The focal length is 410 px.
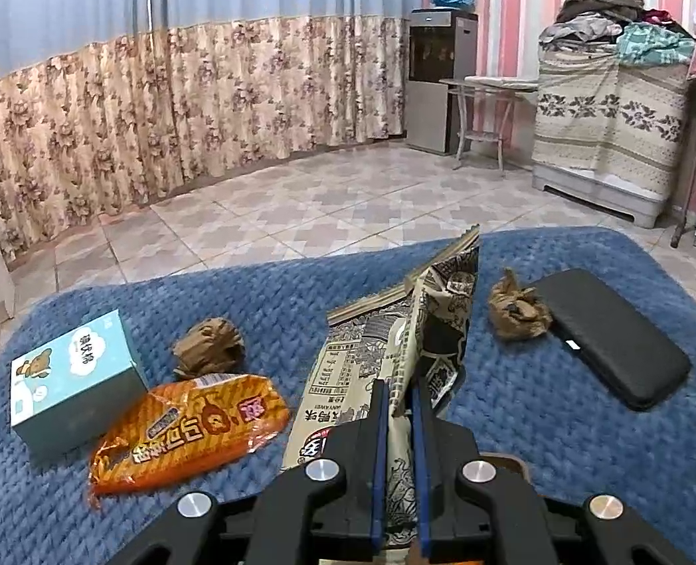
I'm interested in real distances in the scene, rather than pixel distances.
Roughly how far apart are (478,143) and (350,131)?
2.923 feet

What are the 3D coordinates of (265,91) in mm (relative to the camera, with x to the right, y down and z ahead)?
(-529, -1167, 2301)

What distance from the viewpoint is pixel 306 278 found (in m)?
0.376

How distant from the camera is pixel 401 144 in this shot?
114.98 inches

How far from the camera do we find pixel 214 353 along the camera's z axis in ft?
0.896

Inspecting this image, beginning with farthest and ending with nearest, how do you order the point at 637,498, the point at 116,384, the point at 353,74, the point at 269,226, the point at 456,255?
the point at 353,74
the point at 269,226
the point at 116,384
the point at 637,498
the point at 456,255

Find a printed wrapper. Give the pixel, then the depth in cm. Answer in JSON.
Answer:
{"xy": [400, 334], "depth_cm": 12.5}

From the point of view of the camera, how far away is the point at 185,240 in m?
1.725

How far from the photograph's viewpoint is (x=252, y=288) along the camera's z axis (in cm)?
37.1

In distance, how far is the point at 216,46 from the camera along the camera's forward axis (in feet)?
6.466

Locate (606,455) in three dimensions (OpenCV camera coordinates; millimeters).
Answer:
(159, 110, 203)

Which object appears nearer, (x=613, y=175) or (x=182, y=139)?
(x=613, y=175)

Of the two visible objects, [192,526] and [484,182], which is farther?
[484,182]

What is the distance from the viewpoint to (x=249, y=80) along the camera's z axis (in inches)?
86.82

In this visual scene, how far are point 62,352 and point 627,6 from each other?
2.356m

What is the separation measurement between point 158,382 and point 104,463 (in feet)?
0.277

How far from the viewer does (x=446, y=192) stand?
205.8cm

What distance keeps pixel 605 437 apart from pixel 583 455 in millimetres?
24
